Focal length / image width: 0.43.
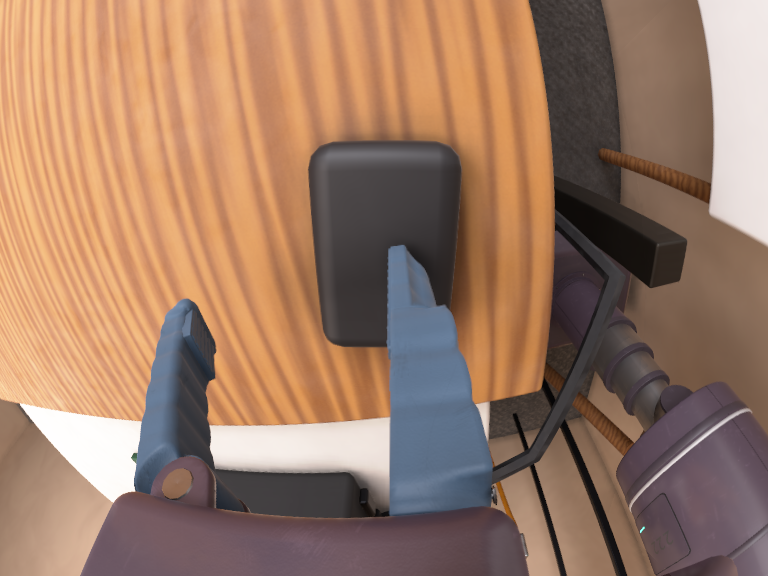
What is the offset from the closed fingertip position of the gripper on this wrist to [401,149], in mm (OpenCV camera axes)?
(4, -67, -26)

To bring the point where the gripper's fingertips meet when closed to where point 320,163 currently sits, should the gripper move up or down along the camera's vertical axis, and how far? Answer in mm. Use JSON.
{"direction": "up", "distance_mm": 60}

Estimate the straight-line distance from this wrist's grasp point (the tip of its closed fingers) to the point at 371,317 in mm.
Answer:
34

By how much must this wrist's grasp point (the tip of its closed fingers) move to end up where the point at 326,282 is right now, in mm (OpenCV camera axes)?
(-40, 4, 9)

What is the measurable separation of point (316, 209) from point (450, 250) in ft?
0.268

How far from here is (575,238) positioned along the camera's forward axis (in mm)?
312

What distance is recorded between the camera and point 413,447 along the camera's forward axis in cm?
6.7

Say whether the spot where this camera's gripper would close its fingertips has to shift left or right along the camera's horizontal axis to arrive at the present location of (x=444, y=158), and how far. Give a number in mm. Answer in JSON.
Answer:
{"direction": "right", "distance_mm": 27}

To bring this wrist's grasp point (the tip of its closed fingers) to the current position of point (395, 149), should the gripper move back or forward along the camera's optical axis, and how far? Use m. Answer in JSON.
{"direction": "back", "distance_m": 0.026}

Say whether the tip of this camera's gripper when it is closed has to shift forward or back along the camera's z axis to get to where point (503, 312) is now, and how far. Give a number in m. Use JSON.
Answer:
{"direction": "forward", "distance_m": 0.053}

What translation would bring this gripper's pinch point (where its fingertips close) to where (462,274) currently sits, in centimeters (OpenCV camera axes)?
(5.1, -0.2, 3.8)

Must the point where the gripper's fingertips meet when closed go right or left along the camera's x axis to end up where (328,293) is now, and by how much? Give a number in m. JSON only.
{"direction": "left", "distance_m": 0.040}

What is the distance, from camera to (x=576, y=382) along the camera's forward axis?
0.971 feet

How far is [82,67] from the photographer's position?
146 millimetres

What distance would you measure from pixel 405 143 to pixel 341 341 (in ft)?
0.436

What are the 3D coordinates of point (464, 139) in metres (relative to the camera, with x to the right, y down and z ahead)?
(0.050, -0.092, 0.188)

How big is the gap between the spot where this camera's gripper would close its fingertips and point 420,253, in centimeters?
2.1

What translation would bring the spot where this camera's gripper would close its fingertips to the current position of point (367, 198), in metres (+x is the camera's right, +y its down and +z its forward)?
(-0.014, -0.041, -0.018)

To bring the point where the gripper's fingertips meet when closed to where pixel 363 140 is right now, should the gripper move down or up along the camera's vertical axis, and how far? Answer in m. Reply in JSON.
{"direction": "up", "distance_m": 0.076}
